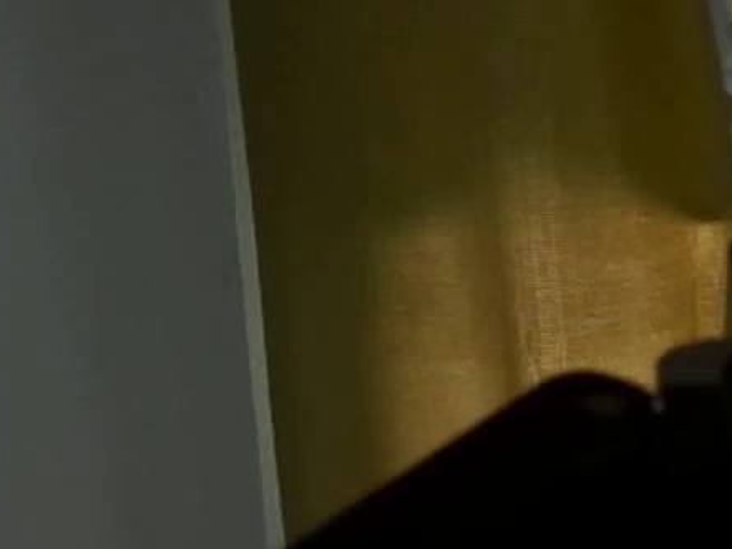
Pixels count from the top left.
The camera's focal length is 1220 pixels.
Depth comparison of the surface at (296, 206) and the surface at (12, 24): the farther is the surface at (12, 24).
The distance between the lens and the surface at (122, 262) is 1.41 m.
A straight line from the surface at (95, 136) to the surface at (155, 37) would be 0.13 m long.
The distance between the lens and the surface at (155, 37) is 1.35 m.
